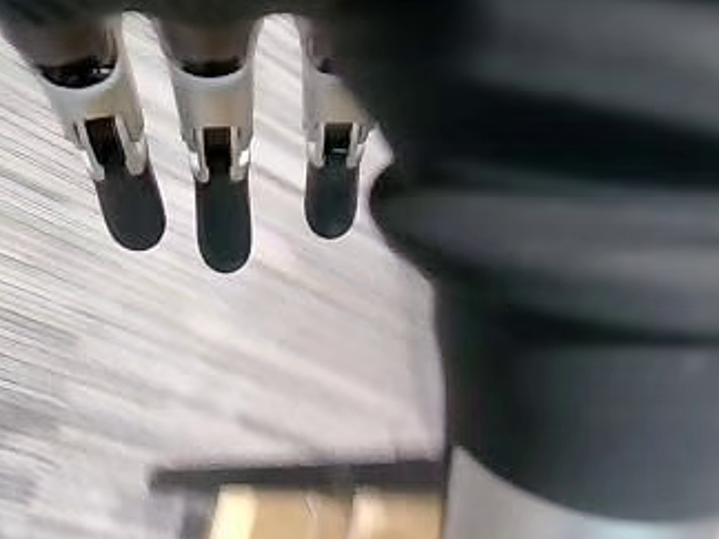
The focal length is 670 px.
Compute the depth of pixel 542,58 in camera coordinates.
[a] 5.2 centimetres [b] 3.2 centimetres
[a] 5.2 centimetres

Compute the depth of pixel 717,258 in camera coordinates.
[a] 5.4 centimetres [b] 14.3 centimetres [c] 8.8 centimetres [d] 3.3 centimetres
[a] 5.4 centimetres

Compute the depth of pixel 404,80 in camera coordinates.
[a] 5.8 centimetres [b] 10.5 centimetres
[a] 5.8 centimetres

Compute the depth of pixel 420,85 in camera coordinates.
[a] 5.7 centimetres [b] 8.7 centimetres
[a] 5.7 centimetres

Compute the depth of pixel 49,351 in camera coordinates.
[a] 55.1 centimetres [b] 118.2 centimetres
[a] 55.1 centimetres

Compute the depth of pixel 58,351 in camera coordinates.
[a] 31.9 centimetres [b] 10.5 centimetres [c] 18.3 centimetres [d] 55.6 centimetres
[d] 55.6 centimetres

